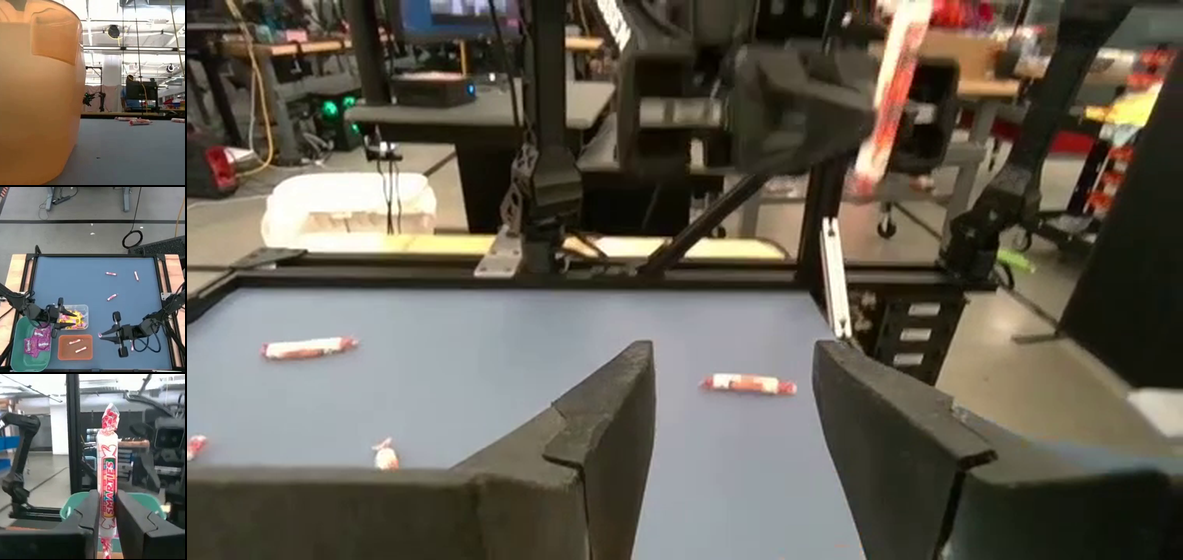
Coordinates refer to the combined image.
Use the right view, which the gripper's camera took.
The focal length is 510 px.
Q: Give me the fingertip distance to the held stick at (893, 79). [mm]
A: roughly 139 mm
